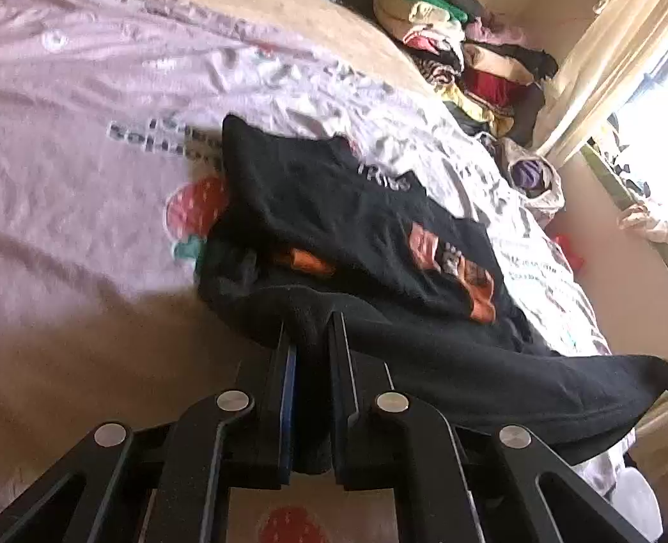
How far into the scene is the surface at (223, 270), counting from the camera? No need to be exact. roughly 27 centimetres
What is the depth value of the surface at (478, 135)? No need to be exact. roughly 174 centimetres
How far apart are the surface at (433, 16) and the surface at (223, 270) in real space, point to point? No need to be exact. roughly 173 centimetres
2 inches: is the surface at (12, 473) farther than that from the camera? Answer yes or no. yes
